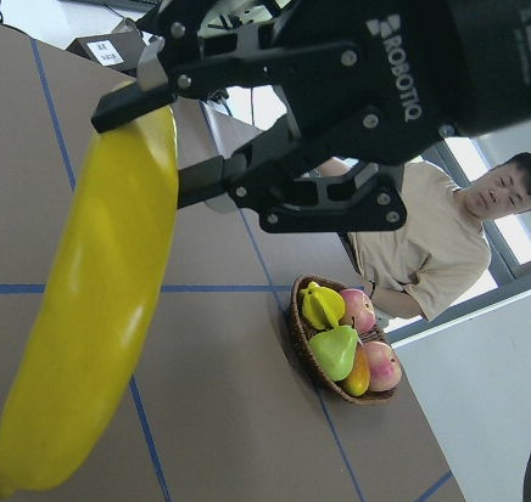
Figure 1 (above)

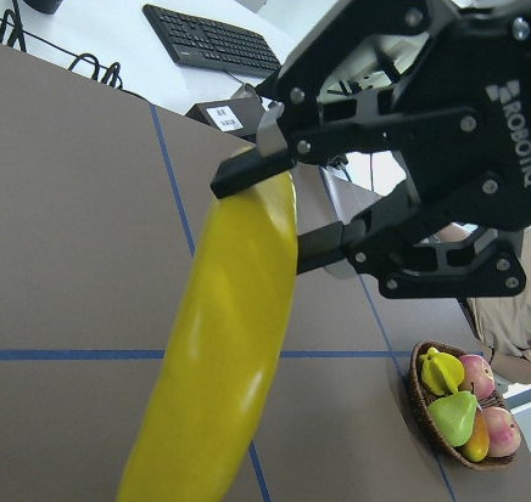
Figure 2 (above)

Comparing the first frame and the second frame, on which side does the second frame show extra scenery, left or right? Left.
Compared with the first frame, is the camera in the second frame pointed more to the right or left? Left.
